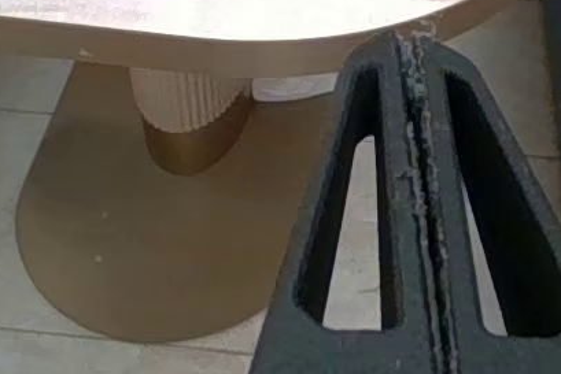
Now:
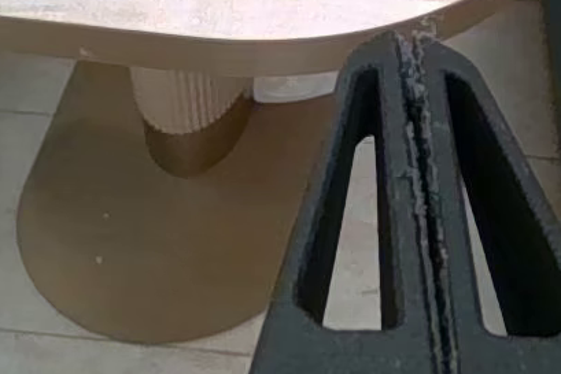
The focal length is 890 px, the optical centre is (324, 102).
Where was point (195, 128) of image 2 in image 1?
[194, 126]
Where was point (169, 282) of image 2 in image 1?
[168, 281]
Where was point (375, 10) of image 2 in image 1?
[376, 10]
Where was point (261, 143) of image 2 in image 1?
[260, 141]
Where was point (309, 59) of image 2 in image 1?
[309, 59]
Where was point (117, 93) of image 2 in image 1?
[116, 92]
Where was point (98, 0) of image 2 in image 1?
[97, 0]
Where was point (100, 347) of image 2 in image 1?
[99, 346]
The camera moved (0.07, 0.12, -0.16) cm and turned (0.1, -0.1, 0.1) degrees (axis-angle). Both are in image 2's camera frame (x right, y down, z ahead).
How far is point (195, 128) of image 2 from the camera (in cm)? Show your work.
In image 1: (194, 126)
Lens distortion: small
Corrected for the turn = (194, 126) rotated by (-0.1, 0.1, -0.1) degrees = (196, 128)
Disparity in x = 196 - 195 = 1 px, too small to triangulate
Depth ≈ 108.7 cm
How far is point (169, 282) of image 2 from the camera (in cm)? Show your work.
In image 1: (168, 281)
Lens distortion: small
Corrected for the turn = (168, 281) rotated by (-0.1, 0.1, -0.1) degrees = (170, 283)
Disparity in x = 170 - 169 = 1 px, too small to triangulate
Depth ≈ 103.2 cm
